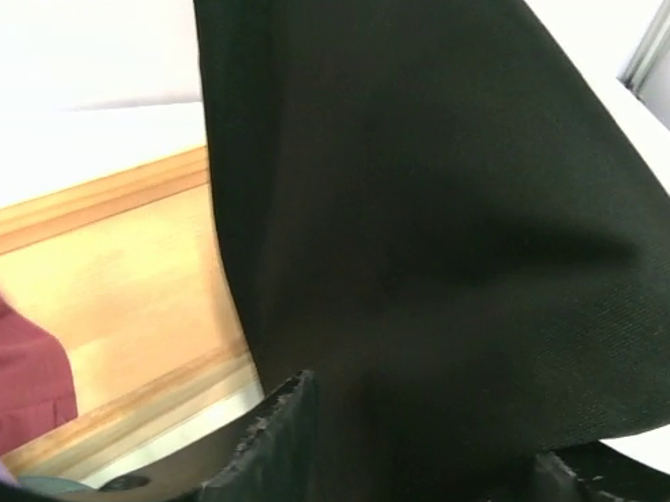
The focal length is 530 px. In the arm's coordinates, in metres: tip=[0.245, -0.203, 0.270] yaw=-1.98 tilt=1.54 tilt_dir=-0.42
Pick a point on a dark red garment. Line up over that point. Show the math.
Dark red garment: pixel (19, 389)
Going straight down, the gripper lands at: (396, 385)
Offset right in the image ≈ -0.226 m
Offset up in the image ≈ 0.110 m
Image right, in the arm's axes = (cos(yaw), sin(yaw)) = (cos(-1.98), sin(-1.98)) = (-0.398, -0.917)
Image up, in the arm's axes = (-sin(yaw), cos(yaw)) = (0.917, -0.398)
Move = offset right · image right + offset up · image up = -0.226 · (-0.398, -0.917) + 0.110 · (0.917, -0.398) = (0.191, 0.163) m
Target = tip + move = (0.245, -0.203) + (0.191, 0.163) = (0.436, -0.040) m
Length of the move = √(0.191² + 0.163²) = 0.251 m
Lined up before the move (within 0.02 m)? 0.251 ≥ 0.02, so no
